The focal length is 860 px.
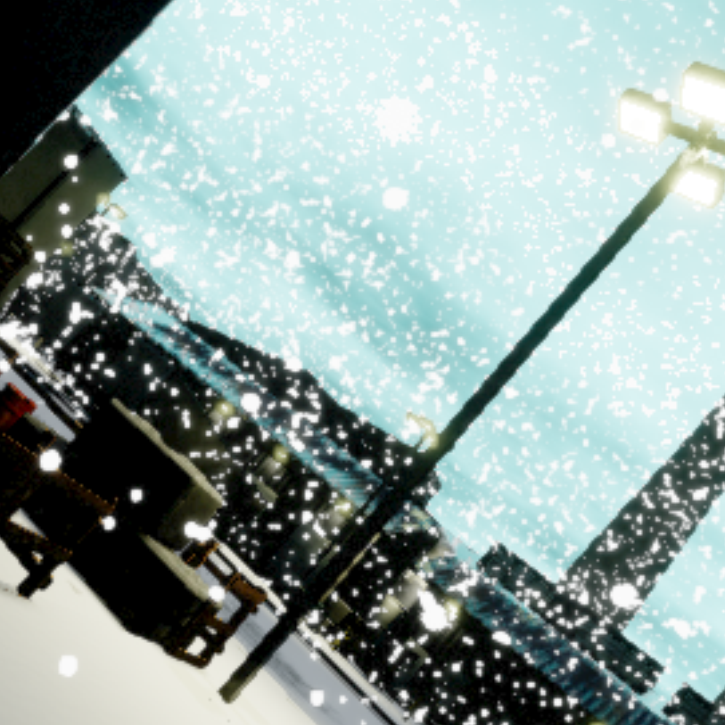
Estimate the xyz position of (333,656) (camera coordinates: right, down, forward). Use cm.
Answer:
(-131, 1101, 3213)

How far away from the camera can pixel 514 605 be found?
48581 mm

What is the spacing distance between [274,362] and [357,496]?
13139mm

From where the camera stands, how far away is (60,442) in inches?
464

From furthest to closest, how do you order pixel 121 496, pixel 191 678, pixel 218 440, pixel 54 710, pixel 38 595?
1. pixel 218 440
2. pixel 121 496
3. pixel 191 678
4. pixel 38 595
5. pixel 54 710

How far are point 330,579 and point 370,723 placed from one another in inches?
642

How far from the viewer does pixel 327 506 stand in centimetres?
4742

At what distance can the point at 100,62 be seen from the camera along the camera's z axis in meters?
4.22

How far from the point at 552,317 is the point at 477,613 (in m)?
34.9

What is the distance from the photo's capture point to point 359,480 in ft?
148

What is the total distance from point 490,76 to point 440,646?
45.0 metres

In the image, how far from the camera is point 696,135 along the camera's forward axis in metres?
12.6

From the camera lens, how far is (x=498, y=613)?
45.8 m

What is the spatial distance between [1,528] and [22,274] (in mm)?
9033

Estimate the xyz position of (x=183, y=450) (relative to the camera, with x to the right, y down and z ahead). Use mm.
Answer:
(-8501, 4126, 38895)

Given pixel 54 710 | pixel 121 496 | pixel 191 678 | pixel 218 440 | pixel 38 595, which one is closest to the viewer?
pixel 54 710

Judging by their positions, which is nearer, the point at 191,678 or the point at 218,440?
the point at 191,678

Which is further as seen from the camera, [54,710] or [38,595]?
[38,595]

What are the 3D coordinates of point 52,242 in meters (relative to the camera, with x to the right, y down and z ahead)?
(-5.58, -2.14, 14.59)

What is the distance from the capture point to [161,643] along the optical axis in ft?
33.3

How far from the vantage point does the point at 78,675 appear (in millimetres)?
6662

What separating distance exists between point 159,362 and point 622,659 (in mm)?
31311

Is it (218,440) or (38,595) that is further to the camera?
(218,440)
